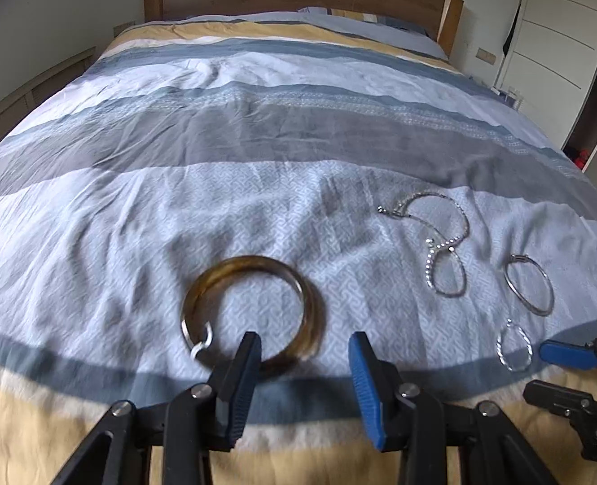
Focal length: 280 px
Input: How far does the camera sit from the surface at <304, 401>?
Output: Approximately 11.9 cm.
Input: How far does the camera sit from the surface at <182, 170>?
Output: Approximately 22.7 cm.
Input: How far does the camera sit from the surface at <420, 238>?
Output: Approximately 20.4 cm.
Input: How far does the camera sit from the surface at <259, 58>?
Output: Approximately 56.3 cm.
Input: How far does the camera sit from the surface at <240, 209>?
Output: Approximately 19.8 cm.
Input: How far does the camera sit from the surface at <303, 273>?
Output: Approximately 16.8 cm.
